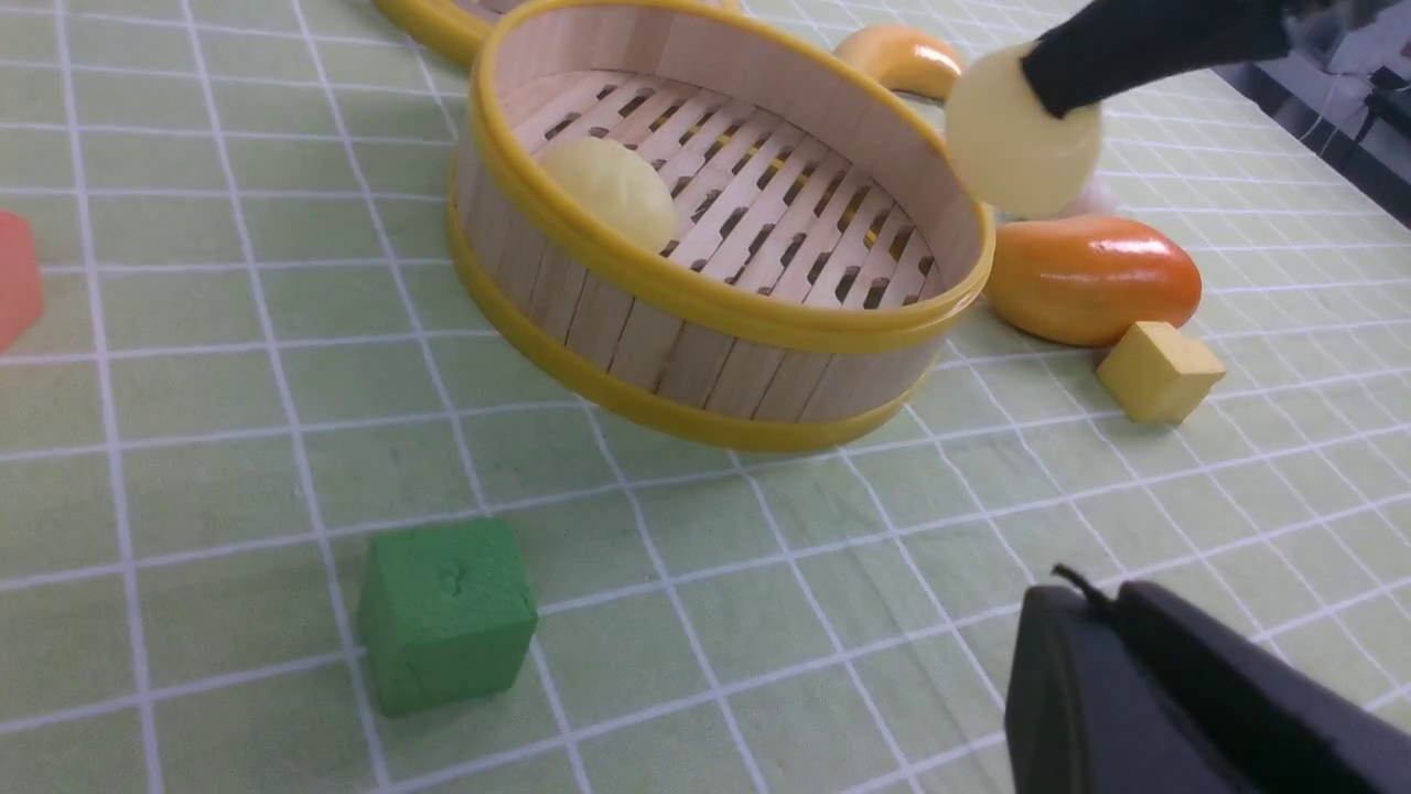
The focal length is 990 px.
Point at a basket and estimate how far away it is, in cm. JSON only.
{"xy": [752, 338], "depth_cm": 32.8}
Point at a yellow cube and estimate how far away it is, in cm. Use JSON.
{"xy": [1159, 371], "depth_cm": 45.0}
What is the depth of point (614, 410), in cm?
35.7
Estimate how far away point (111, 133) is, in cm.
36.6
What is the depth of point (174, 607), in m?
0.257
